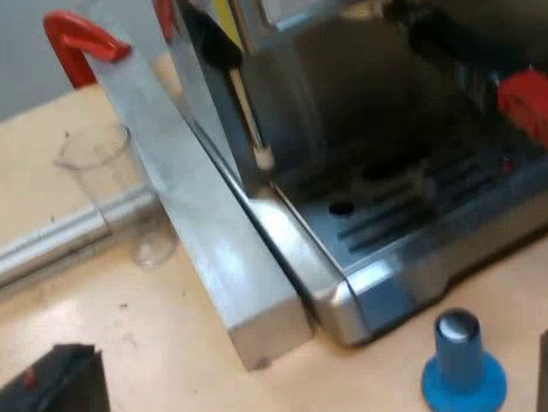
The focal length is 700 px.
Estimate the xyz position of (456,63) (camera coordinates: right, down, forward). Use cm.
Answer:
(9.0, -7.0, 34.9)

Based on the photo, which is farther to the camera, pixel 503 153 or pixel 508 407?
pixel 503 153

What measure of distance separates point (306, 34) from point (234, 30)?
0.142 m

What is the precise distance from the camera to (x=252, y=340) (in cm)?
46.0

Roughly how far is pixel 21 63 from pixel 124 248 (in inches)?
16.67

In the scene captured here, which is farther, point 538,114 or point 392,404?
point 392,404

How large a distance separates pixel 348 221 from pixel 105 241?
22.8cm

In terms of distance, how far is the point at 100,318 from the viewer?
552 millimetres

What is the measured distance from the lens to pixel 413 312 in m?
0.480

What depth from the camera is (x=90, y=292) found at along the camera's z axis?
22.67 inches

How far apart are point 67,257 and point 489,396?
14.19 inches

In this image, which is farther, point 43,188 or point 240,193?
point 43,188

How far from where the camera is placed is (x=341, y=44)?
0.485m

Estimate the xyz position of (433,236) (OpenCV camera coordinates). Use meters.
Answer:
(0.103, 0.020, 0.453)

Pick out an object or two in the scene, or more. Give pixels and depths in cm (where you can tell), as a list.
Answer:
- red clamp (85,42): 73.5 cm
- grey metal block (196,201): 54.3 cm
- blue tamper (463,365): 38.9 cm
- clear measuring glass (114,193)
- espresso machine (390,74): 51.7 cm

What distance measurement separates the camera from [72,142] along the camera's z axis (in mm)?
534

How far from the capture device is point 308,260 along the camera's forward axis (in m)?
0.466

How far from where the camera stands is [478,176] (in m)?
0.480
